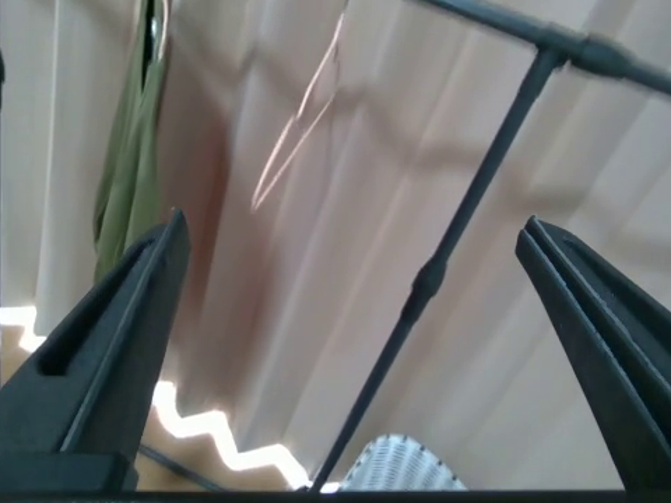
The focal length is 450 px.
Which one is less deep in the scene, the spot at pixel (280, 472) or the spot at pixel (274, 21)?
The spot at pixel (274, 21).
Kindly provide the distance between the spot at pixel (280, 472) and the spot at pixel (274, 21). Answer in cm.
Around 96.4 centimeters.
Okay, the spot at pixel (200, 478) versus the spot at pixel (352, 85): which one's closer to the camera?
The spot at pixel (352, 85).
